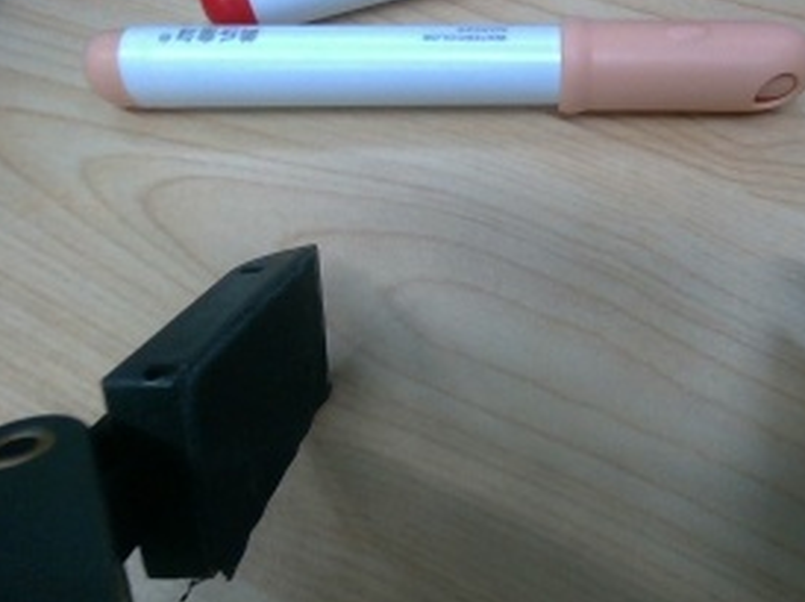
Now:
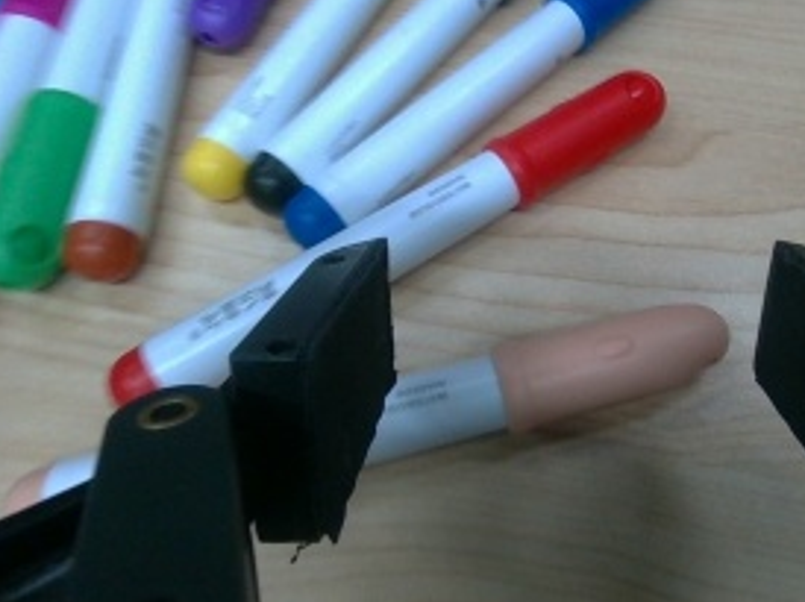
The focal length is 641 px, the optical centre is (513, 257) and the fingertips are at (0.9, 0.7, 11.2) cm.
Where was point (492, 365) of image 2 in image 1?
[558, 29]
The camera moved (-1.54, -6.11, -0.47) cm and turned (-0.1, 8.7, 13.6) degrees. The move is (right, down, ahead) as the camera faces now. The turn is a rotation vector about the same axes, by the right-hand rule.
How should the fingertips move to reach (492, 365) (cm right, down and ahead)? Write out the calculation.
In image 1: (558, 29)
Lens distortion: small
With the camera's turn undone = (558, 29) rotated by (0.1, -8.7, -13.6) degrees = (406, 33)
Parallax in y = 33 − 365 = -332 px
Pixels from centre = 33 − 257 = -224 px
Depth = (focal length × move down − pixels from centre × move ahead) / parallax = (641 × (-6.11) − (-224) × (-0.47)) / (-332) = (-3916.51 − 105.28) / (-332) = -4021.79 / (-332) = 12.1 cm
Right of the camera = (x − centre x) × depth / focal length = (492 − 513) × 12.1 / 641 = -0.4 cm
Down from the camera = (y − centre y) × depth / focal length = (365 − 257) × 12.1 / 641 = 2.0 cm
Offset = (right, down, depth) − fingertips = (-0.4, 2.0, 12.1) − (0.9, 0.7, 11.2) = (-1.3, 1.3, 0.9) cm
Is that point where the fingertips would close? maybe
